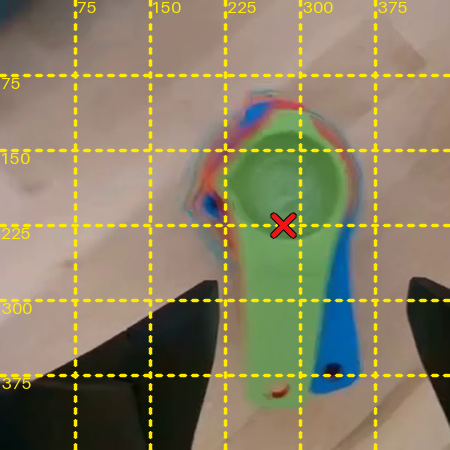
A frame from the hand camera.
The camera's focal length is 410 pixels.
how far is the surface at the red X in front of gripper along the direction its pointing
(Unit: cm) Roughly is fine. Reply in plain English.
Looks like 8 centimeters.

